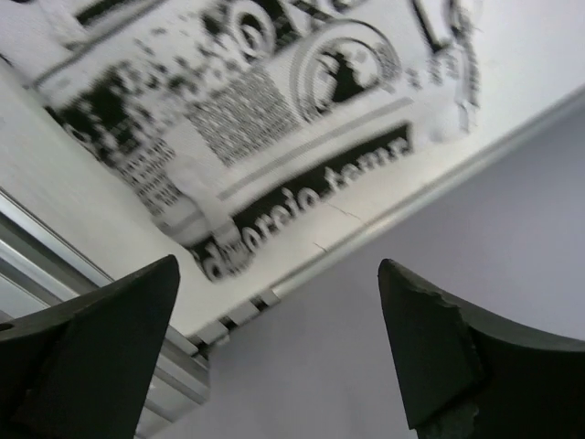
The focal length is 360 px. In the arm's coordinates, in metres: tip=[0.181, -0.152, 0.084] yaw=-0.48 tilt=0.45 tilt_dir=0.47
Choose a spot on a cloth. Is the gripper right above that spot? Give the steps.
Cloth: pixel (256, 119)
Going straight down, the gripper lands at: (262, 226)
Error right in the picture ~ 0.002 m
Error up in the picture ~ 0.048 m
Picture right, in the arm's axes = (cos(yaw), sin(yaw)) = (cos(-0.48), sin(-0.48)) = (0.887, -0.462)
Picture up, in the arm's axes = (-sin(yaw), cos(yaw)) = (0.462, 0.887)
Move = error right * picture right + error up * picture up = 0.002 * (0.887, -0.462) + 0.048 * (0.462, 0.887) = (0.024, 0.042) m
Target = tip + move = (0.181, -0.152) + (0.024, 0.042) = (0.205, -0.110) m
Length of the move = sqrt(0.024**2 + 0.042**2) = 0.048 m
Lined up (within 0.02 m)? 0.048 >= 0.02, so no
